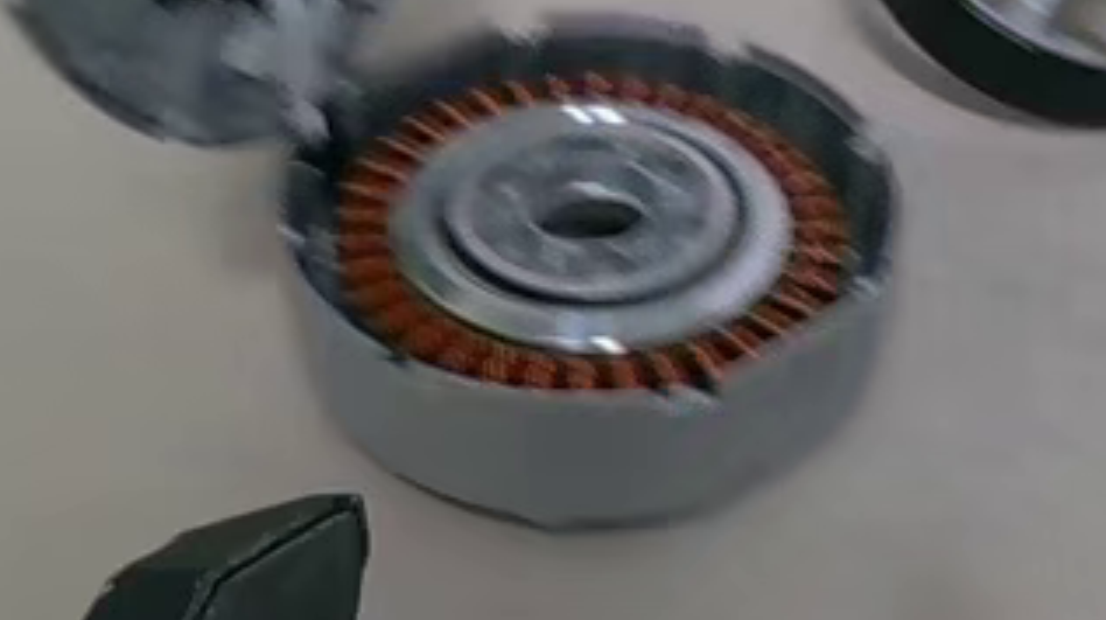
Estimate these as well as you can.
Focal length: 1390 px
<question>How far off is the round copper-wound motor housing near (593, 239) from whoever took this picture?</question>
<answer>17 cm</answer>
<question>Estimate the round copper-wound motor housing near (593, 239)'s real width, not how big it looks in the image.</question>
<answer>7 cm</answer>
